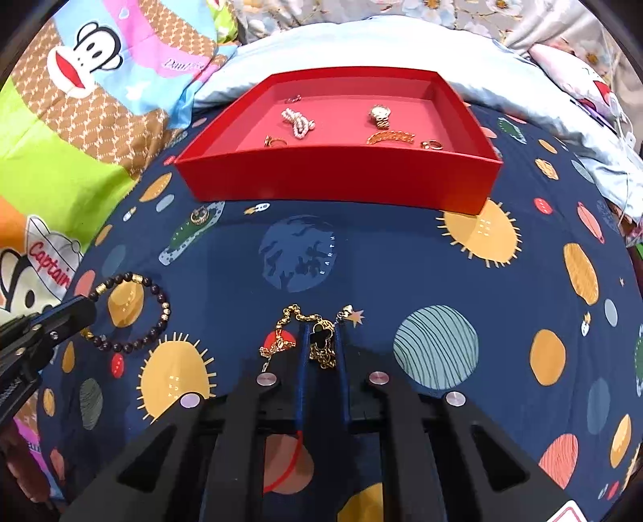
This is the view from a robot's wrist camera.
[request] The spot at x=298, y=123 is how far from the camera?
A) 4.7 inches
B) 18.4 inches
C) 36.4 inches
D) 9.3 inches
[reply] D
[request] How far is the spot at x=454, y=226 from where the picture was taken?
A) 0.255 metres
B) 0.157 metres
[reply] B
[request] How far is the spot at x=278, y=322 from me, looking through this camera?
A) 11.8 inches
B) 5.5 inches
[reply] B
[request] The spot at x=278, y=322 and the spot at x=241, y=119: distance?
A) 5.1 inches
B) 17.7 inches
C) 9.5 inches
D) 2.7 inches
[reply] C
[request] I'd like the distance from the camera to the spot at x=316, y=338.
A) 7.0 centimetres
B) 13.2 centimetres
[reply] B
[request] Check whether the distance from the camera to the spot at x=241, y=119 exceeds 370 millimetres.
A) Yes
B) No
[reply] B
